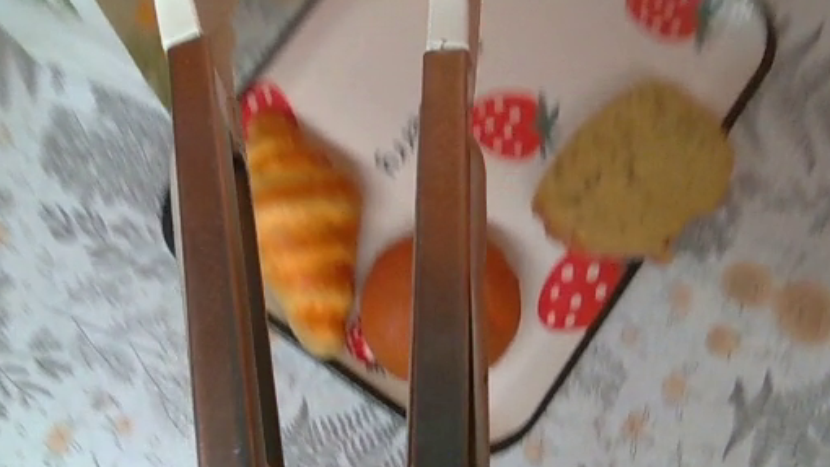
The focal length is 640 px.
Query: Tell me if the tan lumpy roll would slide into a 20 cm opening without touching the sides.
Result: yes
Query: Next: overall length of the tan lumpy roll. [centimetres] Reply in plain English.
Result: 11.9 cm, roughly.
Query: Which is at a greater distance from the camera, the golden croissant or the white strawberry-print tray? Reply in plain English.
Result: The white strawberry-print tray, it's more distant.
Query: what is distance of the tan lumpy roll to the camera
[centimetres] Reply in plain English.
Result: The camera is 37.2 cm from the tan lumpy roll.
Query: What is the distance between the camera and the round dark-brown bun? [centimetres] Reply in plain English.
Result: Roughly 35.2 cm.
